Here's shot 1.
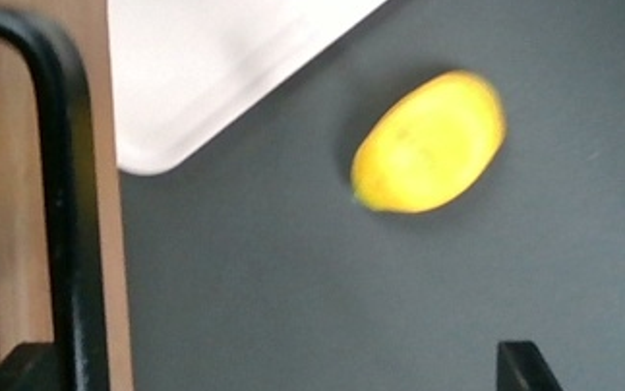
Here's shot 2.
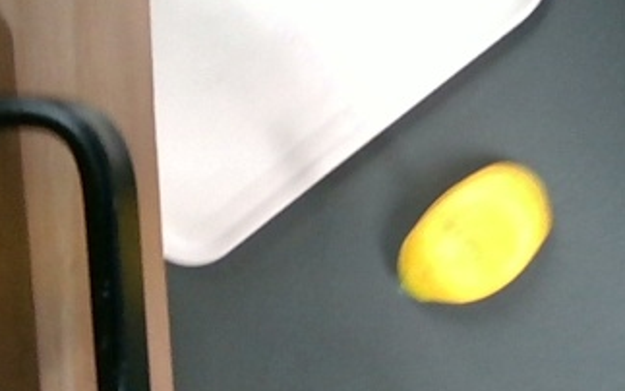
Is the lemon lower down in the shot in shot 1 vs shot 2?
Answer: No
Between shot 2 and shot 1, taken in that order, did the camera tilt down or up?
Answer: Down
